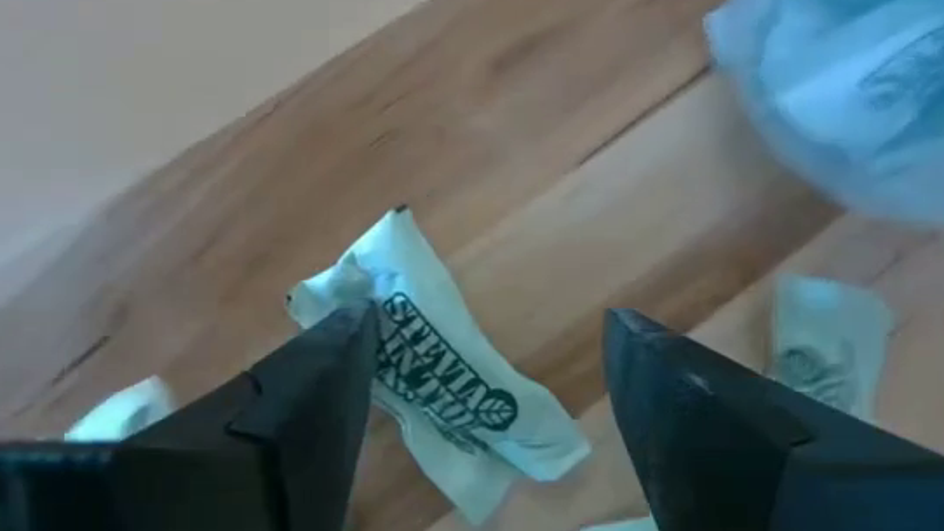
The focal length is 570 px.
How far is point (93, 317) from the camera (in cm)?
9.6
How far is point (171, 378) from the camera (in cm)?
9.9
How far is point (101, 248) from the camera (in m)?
0.095
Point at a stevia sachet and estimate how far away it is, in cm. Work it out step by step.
Position in the image: (441, 375)
Edges: (343, 254), (517, 478)
Span in pixels = sqrt((517 - 343)**2 + (478 - 254)**2) = 284 px
Real span ~ 5.6 cm
Distance from the camera = focal length * real span / span in pixels = 570 * 5.6 / 284 = 11.2 cm
